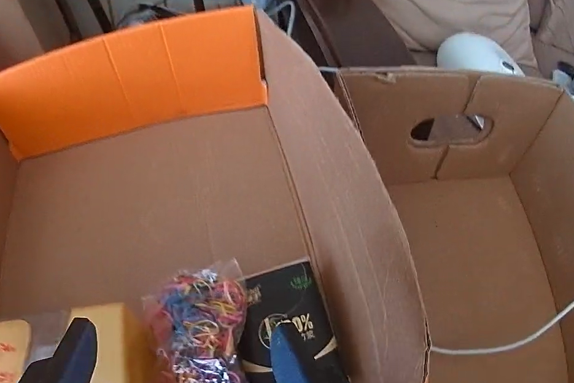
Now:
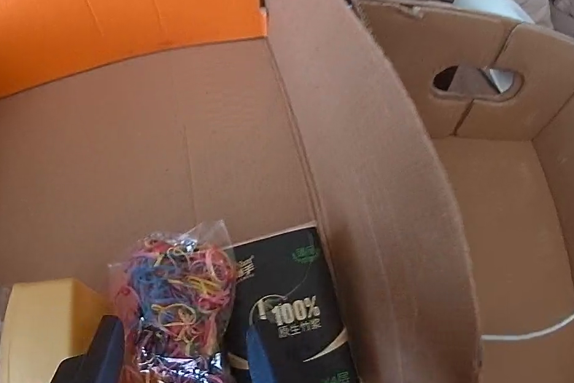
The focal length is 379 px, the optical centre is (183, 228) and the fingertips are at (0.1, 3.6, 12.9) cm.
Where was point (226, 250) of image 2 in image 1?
[239, 281]
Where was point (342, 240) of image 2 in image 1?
[330, 271]
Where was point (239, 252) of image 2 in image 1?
[249, 282]
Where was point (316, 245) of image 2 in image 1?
[309, 275]
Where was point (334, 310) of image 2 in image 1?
[325, 324]
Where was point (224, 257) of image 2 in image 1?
[237, 286]
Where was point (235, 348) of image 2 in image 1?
[250, 356]
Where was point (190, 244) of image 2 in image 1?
[211, 277]
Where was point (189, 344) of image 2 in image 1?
[213, 349]
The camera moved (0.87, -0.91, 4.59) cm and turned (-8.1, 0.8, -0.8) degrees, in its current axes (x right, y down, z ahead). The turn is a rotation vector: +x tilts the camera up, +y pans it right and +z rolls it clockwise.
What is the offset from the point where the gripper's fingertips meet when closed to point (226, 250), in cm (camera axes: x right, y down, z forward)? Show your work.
Match in image 1: (239, 281)
Lens distortion: small
Without the rotation = (239, 281) rotated by (8.1, -0.8, 0.8) degrees = (233, 228)
Disparity in y = 228 − 250 = -22 px
Pixels from centre = 228 − 228 = 0 px
Depth = (focal length × move down − pixels from centre × move ahead) / disparity = (379 × (-0.91) − 0 × 4.59) / (-22) = (-344.89 − 0) / (-22) = -344.89 / (-22) = 15.7 cm
Right of the camera = (x − centre x) × depth / focal length = (226 − 183) × 15.7 / 379 = 1.8 cm
Down from the camera = (y − centre y) × depth / focal length = (250 − 228) × 15.7 / 379 = 0.9 cm
Offset = (right, down, depth) − fingertips = (1.8, 0.9, 15.7) − (0.1, 3.6, 12.9) = (1.7, -2.7, 2.8) cm
Between the fingers? no
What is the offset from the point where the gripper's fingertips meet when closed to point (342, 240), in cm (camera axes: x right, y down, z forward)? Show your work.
Match in image 1: (330, 271)
Lens distortion: too large to triangulate
Estimated depth ≈ 16.7 cm
Right of the camera ≈ 7.5 cm
Down from the camera ≈ 0.6 cm
Offset = (right, down, depth) − fingertips = (7.5, 0.6, 16.7) − (0.1, 3.6, 12.9) = (7.4, -3.0, 3.8) cm
Between the fingers? no
